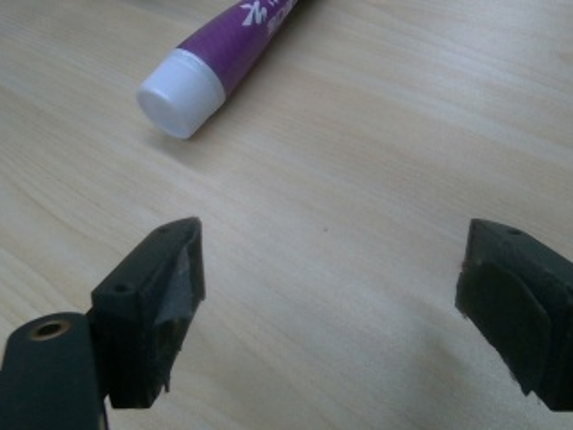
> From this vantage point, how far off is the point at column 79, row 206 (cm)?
It's 16.0 cm away.
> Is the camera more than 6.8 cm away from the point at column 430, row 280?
yep
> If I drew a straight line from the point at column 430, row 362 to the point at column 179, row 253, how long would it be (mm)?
Close to 83 mm.
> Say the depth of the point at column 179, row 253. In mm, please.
About 82 mm from the camera.
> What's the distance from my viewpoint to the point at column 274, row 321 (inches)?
Estimated at 5.0 in.
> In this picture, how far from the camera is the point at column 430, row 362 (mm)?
Somewhere near 116 mm.
